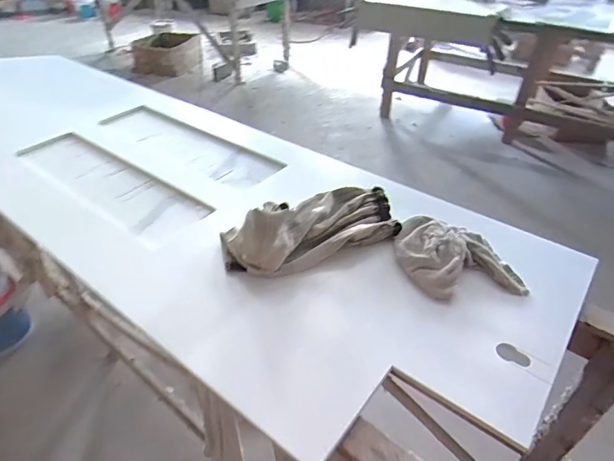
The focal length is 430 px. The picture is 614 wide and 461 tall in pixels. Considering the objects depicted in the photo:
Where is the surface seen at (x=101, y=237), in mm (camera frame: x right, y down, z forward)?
(-452, 14, 937)

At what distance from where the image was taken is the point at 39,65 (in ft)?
5.62

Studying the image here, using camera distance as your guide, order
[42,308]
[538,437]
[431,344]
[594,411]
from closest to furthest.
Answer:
[431,344]
[594,411]
[538,437]
[42,308]

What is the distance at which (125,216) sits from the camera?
3.322ft

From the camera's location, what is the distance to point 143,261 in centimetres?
87.3

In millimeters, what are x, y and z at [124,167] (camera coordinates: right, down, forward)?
(-525, -181, 1228)

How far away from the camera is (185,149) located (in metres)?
1.27

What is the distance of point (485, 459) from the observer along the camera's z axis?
127.4cm

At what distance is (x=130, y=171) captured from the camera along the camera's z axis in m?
1.21

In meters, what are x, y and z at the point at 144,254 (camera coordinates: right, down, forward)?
(-0.340, 0.051, 0.893)

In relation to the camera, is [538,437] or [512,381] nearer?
[512,381]

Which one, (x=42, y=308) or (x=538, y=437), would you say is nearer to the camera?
(x=538, y=437)

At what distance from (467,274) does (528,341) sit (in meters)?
0.18

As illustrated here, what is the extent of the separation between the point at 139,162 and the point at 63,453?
3.285ft

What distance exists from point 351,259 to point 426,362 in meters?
0.25

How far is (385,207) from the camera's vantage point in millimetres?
991

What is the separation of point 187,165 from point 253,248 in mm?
497

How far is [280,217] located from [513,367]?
0.48 metres

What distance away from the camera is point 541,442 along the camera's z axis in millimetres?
1071

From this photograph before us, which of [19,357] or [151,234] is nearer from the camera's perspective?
[151,234]

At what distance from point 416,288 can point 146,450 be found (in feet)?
3.51

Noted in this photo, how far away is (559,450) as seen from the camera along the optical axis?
1065 mm

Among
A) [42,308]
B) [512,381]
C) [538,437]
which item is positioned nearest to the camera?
[512,381]
